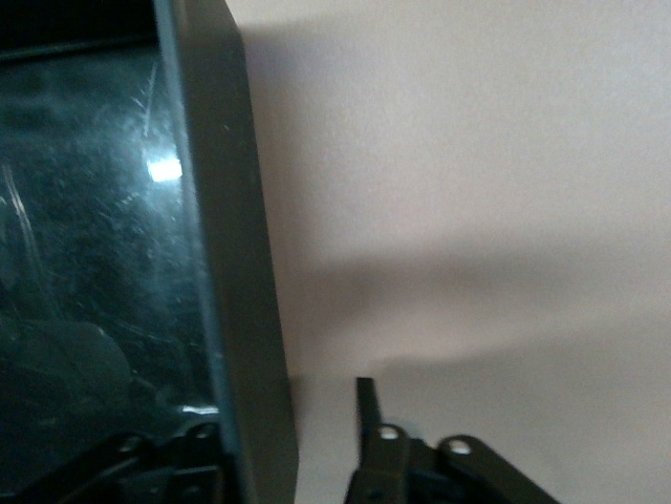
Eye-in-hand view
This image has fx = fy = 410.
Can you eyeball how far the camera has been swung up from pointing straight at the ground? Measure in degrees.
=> 6
